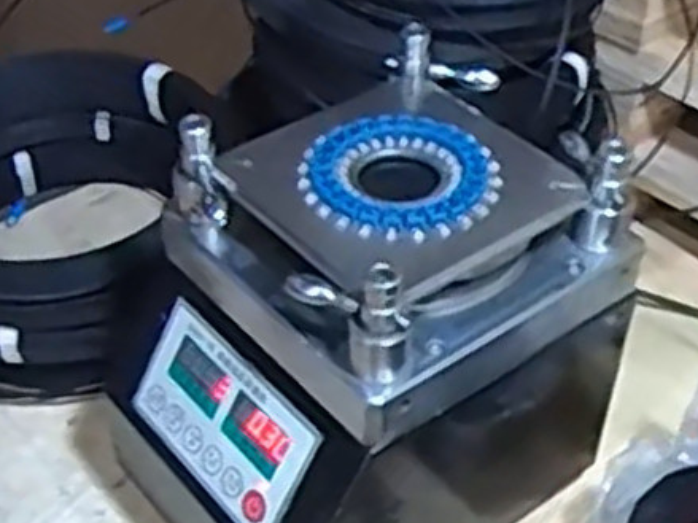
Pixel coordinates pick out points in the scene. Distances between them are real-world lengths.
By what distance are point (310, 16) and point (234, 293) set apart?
0.380m

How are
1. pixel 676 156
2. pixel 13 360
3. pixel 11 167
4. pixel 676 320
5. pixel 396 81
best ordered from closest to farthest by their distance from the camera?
pixel 396 81, pixel 13 360, pixel 676 320, pixel 11 167, pixel 676 156

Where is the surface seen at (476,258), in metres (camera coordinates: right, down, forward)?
(0.071, -0.001, 0.633)

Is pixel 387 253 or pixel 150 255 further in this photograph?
pixel 150 255

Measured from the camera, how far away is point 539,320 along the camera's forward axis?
0.665 metres

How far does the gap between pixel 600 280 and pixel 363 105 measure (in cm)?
19.8

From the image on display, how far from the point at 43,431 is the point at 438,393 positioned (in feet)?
1.293

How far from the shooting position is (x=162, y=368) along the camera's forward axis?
726mm

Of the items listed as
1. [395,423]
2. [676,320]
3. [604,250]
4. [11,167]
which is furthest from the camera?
[11,167]

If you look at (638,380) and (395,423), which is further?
(638,380)

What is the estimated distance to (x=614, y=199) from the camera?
66.6cm

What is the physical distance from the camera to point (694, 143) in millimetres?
1193

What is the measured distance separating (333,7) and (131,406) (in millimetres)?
408

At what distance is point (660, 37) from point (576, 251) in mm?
556

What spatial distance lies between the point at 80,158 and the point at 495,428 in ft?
1.736

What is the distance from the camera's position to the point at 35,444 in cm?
86.6

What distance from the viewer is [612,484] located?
750 mm

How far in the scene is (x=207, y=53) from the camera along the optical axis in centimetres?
160.6

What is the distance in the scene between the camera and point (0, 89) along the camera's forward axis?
103.6 centimetres

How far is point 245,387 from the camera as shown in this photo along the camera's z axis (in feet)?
2.225

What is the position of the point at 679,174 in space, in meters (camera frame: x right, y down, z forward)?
(0.337, -0.089, 1.168)

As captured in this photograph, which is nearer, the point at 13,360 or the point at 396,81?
the point at 396,81

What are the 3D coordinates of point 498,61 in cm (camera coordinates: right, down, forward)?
(12.6, -17.0, 96.6)
